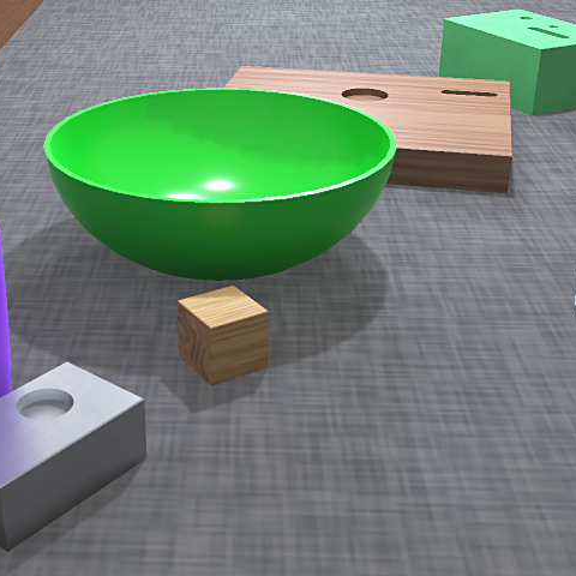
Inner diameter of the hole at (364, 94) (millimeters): 33 millimeters
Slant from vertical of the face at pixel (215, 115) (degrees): 19°
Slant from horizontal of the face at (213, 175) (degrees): 44°
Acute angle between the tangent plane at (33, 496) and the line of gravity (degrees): 0°
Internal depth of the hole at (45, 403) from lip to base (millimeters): 5 millimeters
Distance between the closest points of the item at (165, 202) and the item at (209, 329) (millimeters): 20 millimeters
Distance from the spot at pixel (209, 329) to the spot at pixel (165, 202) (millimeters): 66 millimeters
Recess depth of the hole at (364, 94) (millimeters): 5 millimeters
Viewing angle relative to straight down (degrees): 63°
